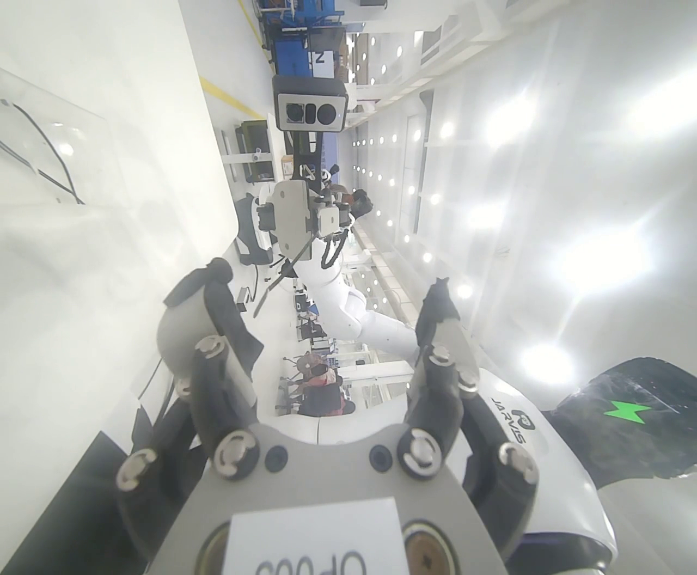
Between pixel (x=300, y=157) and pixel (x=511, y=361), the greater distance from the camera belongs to pixel (x=511, y=361).
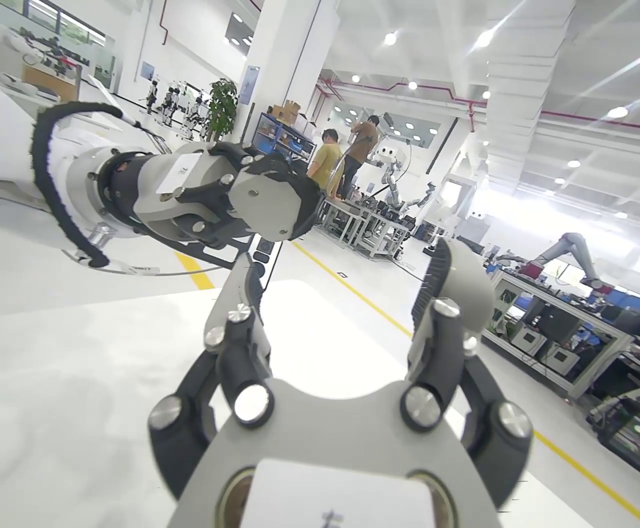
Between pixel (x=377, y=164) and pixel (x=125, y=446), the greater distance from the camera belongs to pixel (x=377, y=164).
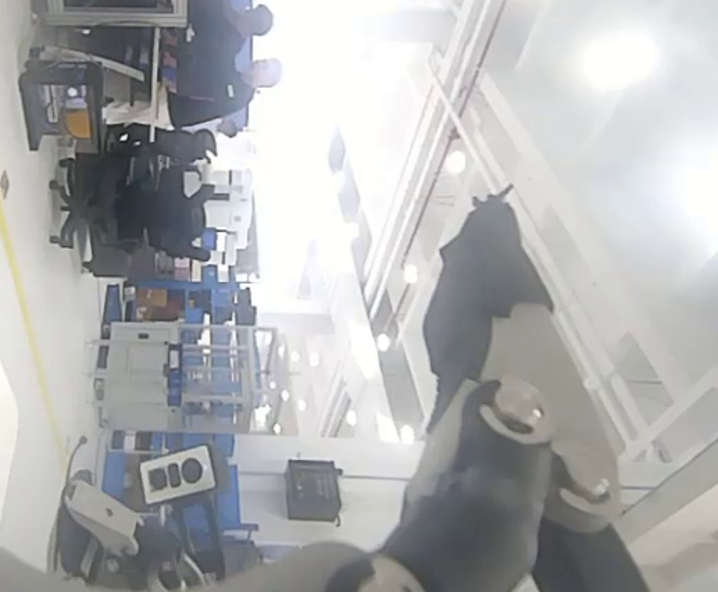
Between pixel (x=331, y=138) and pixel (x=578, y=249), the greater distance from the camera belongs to pixel (x=331, y=138).
